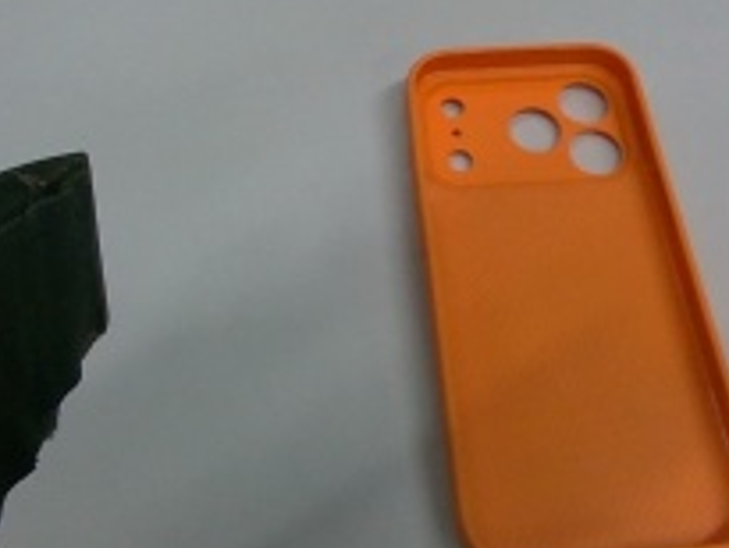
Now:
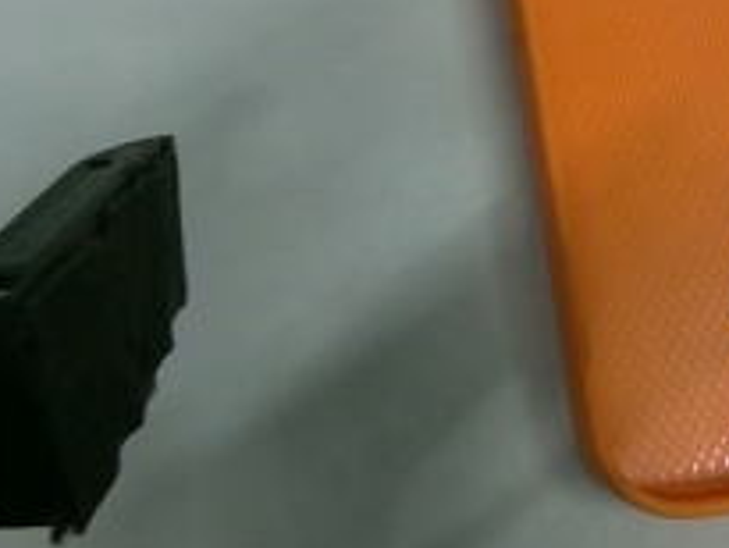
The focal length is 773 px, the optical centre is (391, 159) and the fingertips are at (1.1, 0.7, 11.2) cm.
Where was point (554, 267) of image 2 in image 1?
[443, 406]
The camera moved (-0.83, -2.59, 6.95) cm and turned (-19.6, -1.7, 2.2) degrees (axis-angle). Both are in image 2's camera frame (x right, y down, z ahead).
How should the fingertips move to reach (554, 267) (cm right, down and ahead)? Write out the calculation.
Same point in image 1: (443, 406)
Lens distortion: small
With the camera's turn undone = (443, 406) rotated by (19.6, 1.7, -2.2) degrees = (467, 131)
Disparity in y = 131 − 267 = -136 px
Pixels from centre = 131 − 159 = -28 px
Depth = (focal length × move down − pixels from centre × move ahead) / disparity = (773 × (-2.59) − (-28) × 6.95) / (-136) = (-2002.07 − (-194.6)) / (-136) = -1807.47 / (-136) = 13.3 cm
Right of the camera = (x − centre x) × depth / focal length = (554 − 391) × 13.3 / 773 = 2.8 cm
Down from the camera = (y − centre y) × depth / focal length = (267 − 159) × 13.3 / 773 = 1.9 cm
From the fingertips = (right, down, depth) − fingertips = (2.8, 1.9, 13.3) − (1.1, 0.7, 11.2) = (1.7, 1.2, 2.1) cm
Is that point where the fingertips would close? maybe
